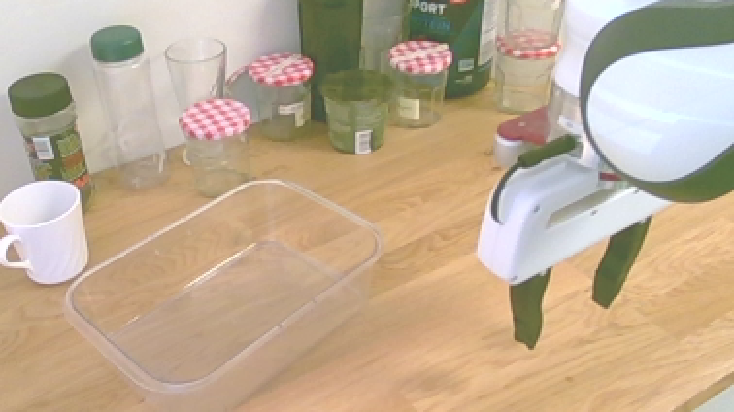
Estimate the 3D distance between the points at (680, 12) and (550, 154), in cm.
16.5
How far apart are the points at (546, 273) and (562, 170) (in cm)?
9.1
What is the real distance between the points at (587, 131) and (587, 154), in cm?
1.7
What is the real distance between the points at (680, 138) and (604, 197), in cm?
19.5
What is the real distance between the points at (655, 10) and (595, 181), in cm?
18.5
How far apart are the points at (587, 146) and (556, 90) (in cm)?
4.3
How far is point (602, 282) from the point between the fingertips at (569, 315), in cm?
4.2
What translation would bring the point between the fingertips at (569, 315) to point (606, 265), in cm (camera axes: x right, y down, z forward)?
2.9, -4.2, -0.3
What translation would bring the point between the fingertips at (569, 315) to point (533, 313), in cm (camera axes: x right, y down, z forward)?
-4.6, -0.7, -4.6
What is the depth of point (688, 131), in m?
0.354
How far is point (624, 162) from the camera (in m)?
0.389
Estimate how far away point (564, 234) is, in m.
0.543
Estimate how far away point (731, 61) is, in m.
0.335
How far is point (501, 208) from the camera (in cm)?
51.6
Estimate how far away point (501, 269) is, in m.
0.537
